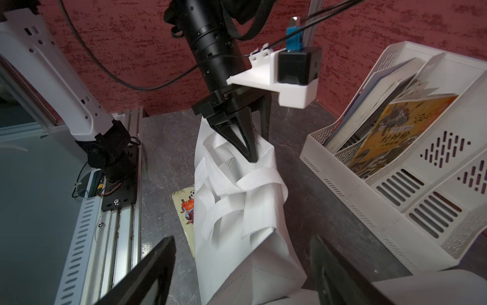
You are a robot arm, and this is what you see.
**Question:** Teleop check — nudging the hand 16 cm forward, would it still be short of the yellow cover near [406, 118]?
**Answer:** yes

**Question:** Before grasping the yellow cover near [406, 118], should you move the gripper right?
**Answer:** yes

